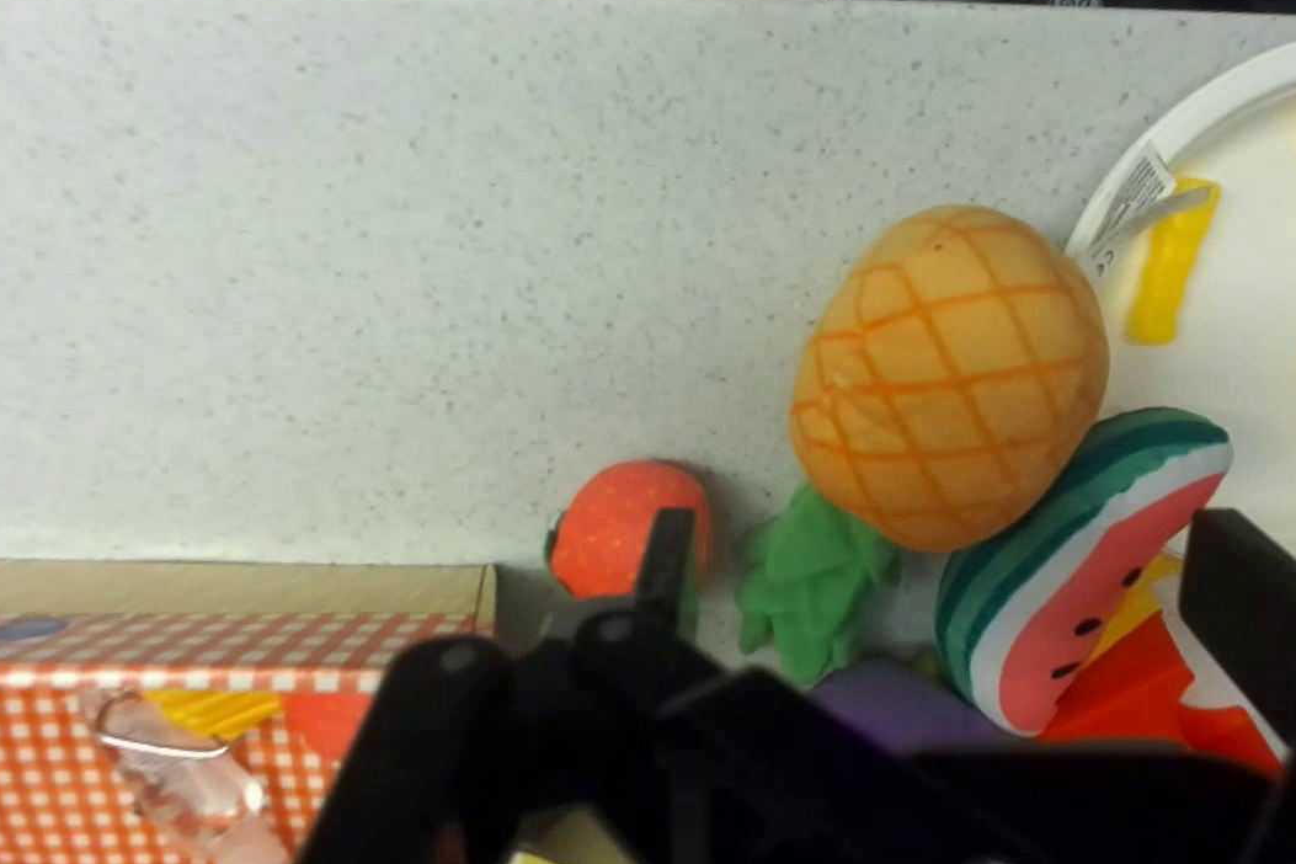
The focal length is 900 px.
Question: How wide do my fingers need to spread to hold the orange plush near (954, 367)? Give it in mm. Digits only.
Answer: 76

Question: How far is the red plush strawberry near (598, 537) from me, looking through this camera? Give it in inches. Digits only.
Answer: 11.2

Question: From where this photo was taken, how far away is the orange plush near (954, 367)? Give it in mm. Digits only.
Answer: 225

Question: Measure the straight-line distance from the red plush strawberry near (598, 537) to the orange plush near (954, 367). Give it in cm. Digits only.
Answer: 12.6

